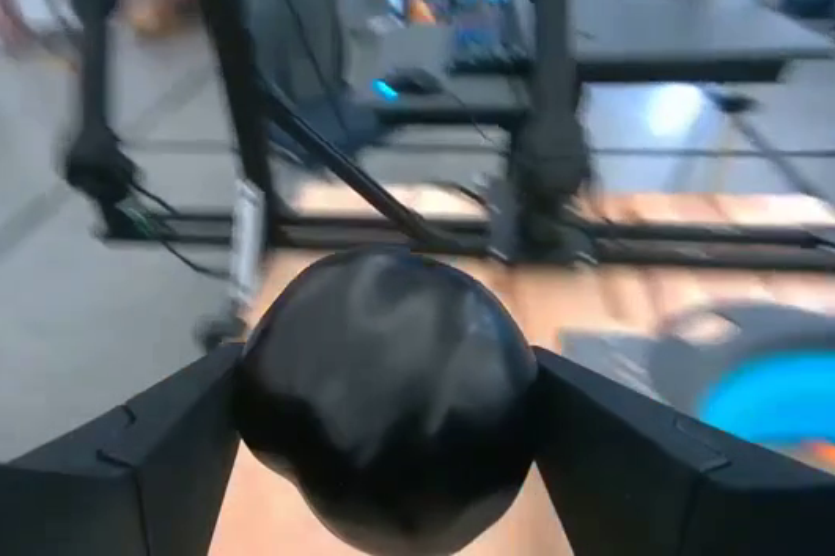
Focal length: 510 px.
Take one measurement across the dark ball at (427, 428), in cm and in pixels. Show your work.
Physical size ≈ 5.3 cm
Edges: (286, 287), (507, 508)
Size in pixels = √((507 − 286)² + (508 − 287)²) = 313 px
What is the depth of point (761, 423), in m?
0.25
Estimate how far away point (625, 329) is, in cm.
55.6
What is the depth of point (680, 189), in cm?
230.6
